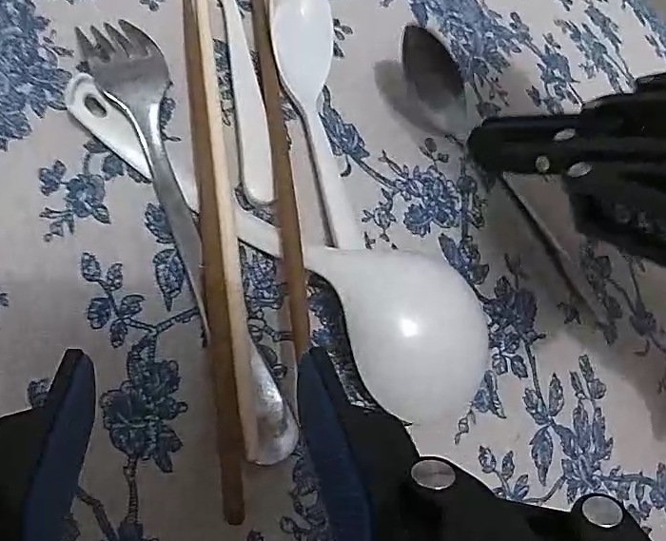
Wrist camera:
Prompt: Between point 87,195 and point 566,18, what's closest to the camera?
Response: point 87,195

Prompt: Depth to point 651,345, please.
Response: 0.24 metres

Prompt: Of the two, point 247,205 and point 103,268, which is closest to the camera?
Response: point 103,268

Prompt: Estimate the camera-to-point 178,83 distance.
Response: 0.21 metres

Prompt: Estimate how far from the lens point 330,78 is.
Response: 0.24 metres

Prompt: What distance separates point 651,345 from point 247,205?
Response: 0.19 metres

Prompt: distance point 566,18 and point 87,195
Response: 0.31 metres

